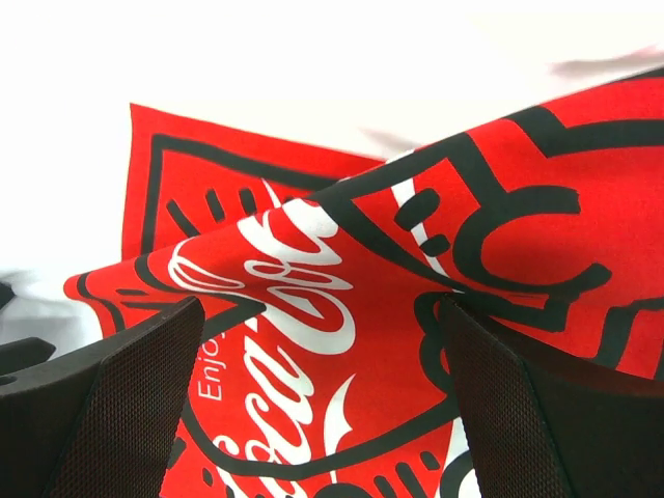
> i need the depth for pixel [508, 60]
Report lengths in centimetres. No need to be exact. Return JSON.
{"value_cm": 13}
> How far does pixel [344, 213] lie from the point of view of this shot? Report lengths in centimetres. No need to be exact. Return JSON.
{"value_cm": 12}
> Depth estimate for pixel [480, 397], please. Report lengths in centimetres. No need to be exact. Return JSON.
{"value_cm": 11}
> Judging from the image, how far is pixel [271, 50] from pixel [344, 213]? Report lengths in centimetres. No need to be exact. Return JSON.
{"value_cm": 8}
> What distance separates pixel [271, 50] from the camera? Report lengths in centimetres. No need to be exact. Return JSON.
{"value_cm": 16}
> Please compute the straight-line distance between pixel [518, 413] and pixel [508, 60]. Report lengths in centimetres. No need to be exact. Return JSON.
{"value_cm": 11}
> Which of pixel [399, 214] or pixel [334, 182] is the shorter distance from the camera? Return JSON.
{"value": "pixel [399, 214]"}
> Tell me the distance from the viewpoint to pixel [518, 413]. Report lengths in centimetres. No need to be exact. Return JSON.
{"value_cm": 9}
